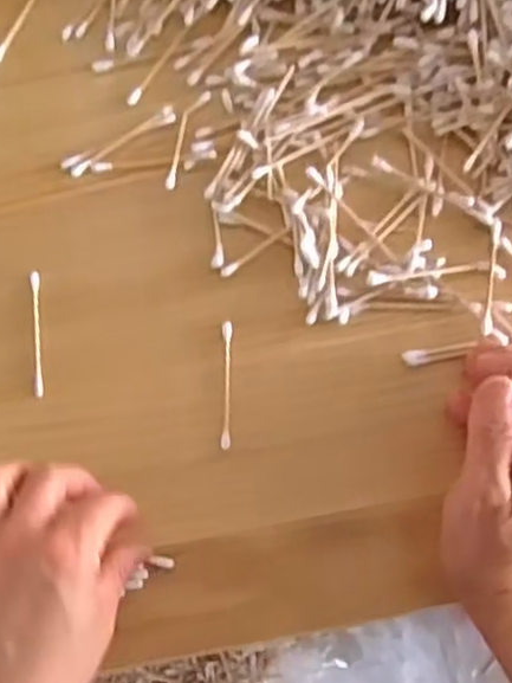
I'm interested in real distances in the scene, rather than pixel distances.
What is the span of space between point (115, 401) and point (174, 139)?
159 mm

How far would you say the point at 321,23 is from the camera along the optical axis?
1.742 ft

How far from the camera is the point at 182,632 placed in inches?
15.60

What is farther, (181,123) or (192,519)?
(181,123)

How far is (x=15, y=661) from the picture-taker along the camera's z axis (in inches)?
12.39

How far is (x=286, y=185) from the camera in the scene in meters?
0.498

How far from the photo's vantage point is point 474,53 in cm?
51.3

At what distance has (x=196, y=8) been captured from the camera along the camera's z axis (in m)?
0.527

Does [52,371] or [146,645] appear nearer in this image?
[146,645]

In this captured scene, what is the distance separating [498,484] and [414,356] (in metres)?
0.111

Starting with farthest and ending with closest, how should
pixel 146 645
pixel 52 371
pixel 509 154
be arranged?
1. pixel 509 154
2. pixel 52 371
3. pixel 146 645

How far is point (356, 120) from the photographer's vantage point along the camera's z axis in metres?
0.514

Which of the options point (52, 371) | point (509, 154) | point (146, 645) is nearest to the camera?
point (146, 645)

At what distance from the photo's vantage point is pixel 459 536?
381 millimetres

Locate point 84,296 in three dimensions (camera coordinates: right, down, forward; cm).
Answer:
(-9.7, -2.4, 47.1)

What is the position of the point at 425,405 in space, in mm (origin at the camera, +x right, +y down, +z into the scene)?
(90, 37, 463)

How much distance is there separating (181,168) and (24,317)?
12.4cm

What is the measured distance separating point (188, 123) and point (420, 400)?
8.16 inches

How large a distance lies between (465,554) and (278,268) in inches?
7.44

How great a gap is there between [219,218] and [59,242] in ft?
0.299

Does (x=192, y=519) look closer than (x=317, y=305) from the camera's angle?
Yes

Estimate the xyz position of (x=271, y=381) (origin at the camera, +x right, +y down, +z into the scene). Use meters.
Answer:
(0.008, 0.023, 0.459)

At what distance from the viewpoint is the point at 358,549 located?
0.427 meters
